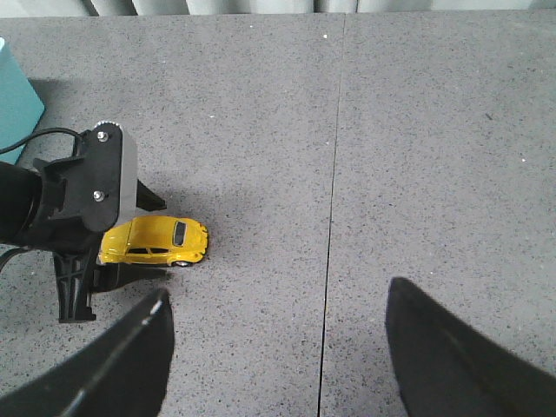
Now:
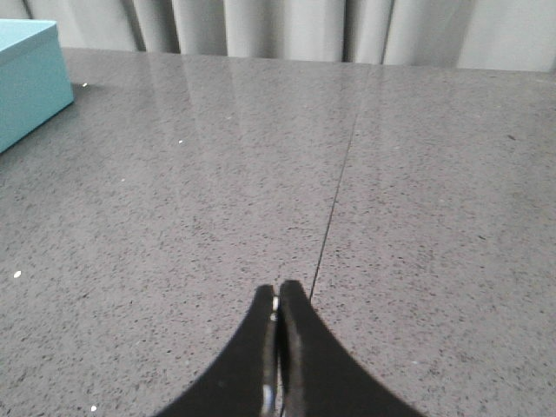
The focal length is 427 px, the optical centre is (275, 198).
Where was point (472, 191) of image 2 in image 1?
[452, 195]
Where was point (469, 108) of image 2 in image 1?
[449, 76]
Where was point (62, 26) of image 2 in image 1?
out of view
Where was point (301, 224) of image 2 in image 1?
[305, 253]
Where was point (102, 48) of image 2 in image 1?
[47, 13]
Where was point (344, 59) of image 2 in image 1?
[316, 9]
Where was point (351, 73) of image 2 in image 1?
[326, 31]
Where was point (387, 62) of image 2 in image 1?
[361, 10]
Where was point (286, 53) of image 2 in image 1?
[252, 5]
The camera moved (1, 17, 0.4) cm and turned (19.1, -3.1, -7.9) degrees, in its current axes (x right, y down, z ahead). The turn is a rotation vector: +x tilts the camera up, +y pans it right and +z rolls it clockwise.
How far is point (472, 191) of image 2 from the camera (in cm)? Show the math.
In image 1: (452, 195)
Lens distortion: small
Without the rotation = (452, 195) rotated by (-19.1, 3.1, 7.9) degrees = (481, 373)
Parallax in y = 373 − 191 = 182 px
Pixels from centre = 373 − 198 = 175 px
Depth = (focal length × move down − pixels from centre × move ahead) ÷ parallax = (427 × 17 − 175 × 0.4) ÷ 182 = (7259 − 70) ÷ 182 = 7189 ÷ 182 = 39.5 cm
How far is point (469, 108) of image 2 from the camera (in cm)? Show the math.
In image 1: (449, 76)
Lens distortion: small
Without the rotation = (449, 76) rotated by (-19.1, 3.1, 7.9) degrees = (477, 246)
Parallax in y = 246 − 108 = 138 px
Pixels from centre = 246 − 198 = 48 px
Depth = (focal length × move down − pixels from centre × move ahead) ÷ parallax = (427 × 17 − 48 × 0.4) ÷ 138 = (7259 − 19.2) ÷ 138 = 7239.8 ÷ 138 = 52.5 cm
